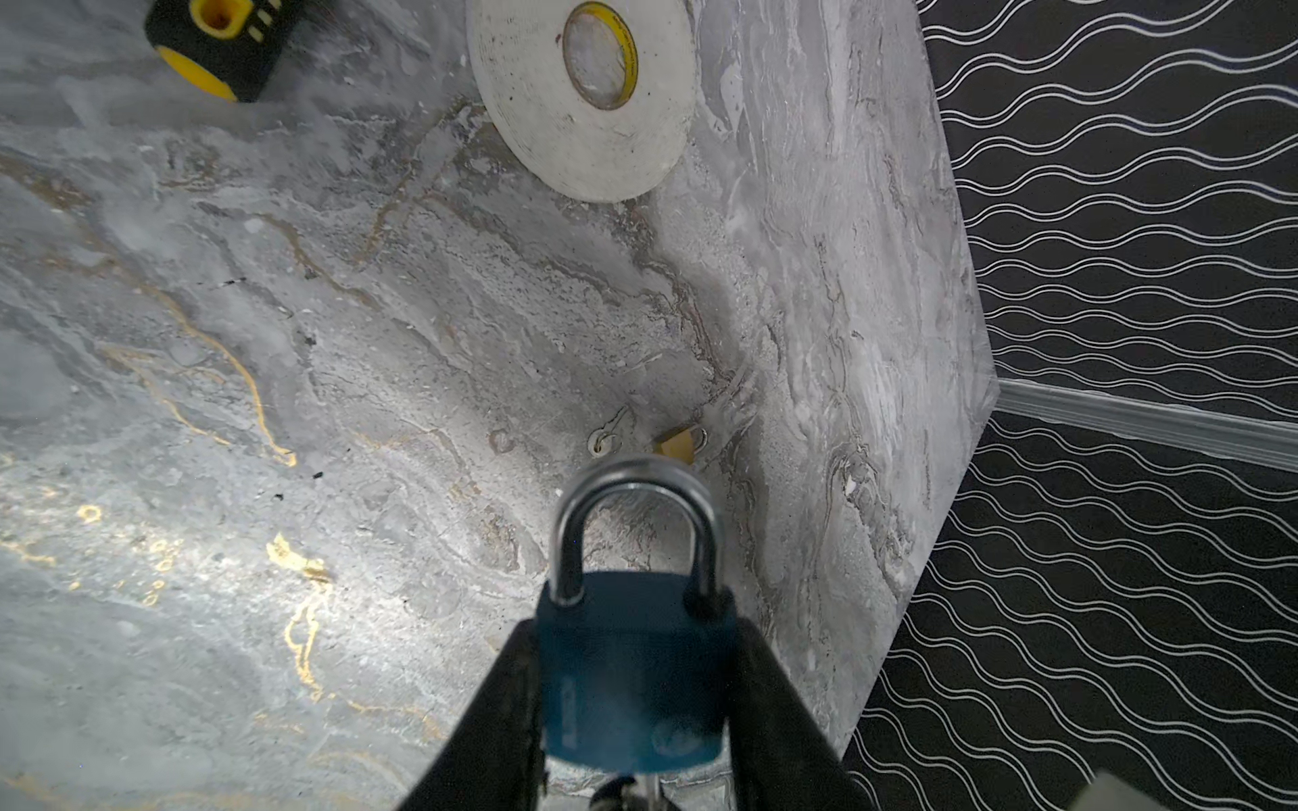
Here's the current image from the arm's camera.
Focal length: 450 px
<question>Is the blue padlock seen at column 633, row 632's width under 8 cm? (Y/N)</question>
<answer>Y.</answer>
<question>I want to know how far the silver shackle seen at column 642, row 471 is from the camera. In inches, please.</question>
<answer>Around 3.1 in.</answer>
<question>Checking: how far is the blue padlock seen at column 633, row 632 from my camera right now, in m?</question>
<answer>Around 0.079 m.</answer>
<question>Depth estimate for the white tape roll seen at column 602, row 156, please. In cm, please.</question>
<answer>Around 22.2 cm.</answer>
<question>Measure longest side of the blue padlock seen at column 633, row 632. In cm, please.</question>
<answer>Around 5.4 cm.</answer>
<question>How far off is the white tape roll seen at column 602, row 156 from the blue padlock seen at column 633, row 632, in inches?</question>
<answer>Around 8.0 in.</answer>
